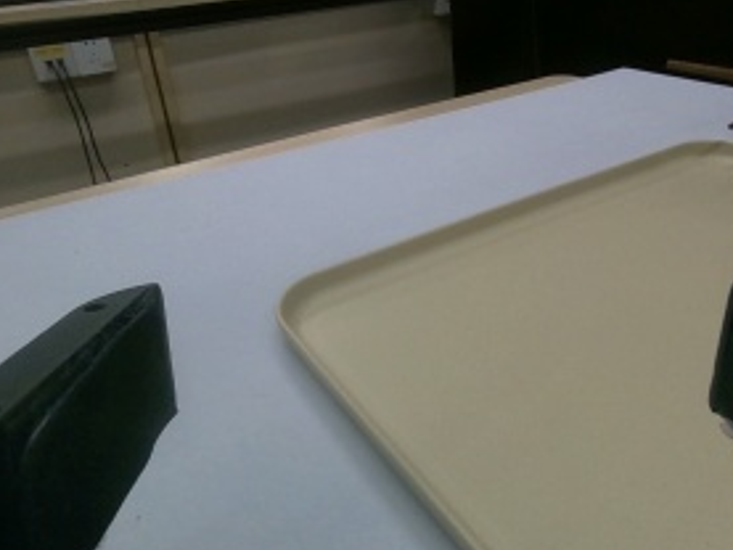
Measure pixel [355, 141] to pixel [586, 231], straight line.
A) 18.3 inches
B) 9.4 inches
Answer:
B)
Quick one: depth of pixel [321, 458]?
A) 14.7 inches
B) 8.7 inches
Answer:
B)
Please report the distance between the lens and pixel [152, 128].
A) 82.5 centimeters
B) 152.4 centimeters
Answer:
B)
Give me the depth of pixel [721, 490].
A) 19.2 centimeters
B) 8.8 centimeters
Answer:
A)
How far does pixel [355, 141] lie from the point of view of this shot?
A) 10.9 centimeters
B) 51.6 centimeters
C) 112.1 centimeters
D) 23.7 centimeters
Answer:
B)
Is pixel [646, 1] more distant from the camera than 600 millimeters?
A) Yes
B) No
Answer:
A)
